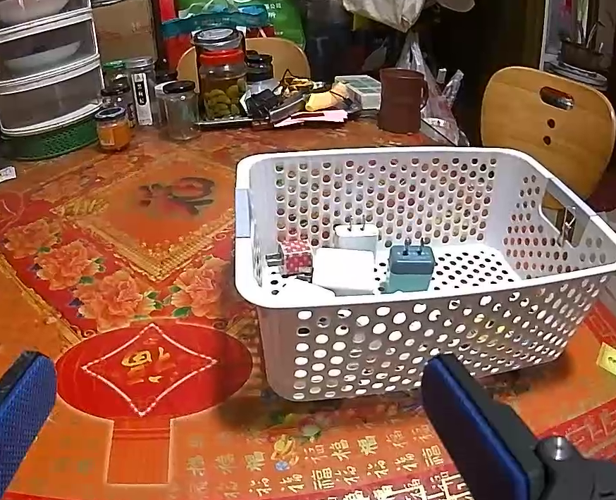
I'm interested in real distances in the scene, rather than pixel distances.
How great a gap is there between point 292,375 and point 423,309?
0.102 m

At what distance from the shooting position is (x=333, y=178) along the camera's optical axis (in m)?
0.429

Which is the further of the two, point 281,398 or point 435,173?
point 435,173

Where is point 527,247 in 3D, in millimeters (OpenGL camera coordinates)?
(237, 0, -425)

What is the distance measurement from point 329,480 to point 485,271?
0.286 meters

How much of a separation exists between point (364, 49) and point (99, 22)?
31.66 inches

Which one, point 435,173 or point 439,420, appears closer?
point 439,420

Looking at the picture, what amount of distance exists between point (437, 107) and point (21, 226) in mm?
1003

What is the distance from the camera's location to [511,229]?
0.457 meters

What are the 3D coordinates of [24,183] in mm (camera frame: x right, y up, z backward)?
(-502, 117, -652)

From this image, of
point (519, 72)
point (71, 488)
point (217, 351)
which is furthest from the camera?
point (519, 72)

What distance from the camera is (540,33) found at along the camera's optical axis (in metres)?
2.016

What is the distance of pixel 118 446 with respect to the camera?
28.6 cm

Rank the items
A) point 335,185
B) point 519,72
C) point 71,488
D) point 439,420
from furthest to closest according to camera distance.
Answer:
point 519,72 → point 335,185 → point 71,488 → point 439,420

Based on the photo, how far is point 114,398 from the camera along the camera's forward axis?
0.325m

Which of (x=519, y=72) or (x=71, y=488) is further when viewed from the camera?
(x=519, y=72)

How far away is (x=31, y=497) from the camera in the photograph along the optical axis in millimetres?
236

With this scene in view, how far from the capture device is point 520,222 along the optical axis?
438 mm

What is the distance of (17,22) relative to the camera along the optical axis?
1.953 feet

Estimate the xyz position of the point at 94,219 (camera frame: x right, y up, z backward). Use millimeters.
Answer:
(-297, 42, -556)

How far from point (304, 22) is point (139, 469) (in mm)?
1388

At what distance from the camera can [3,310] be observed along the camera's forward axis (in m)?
0.396

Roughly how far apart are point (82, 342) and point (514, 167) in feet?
1.577
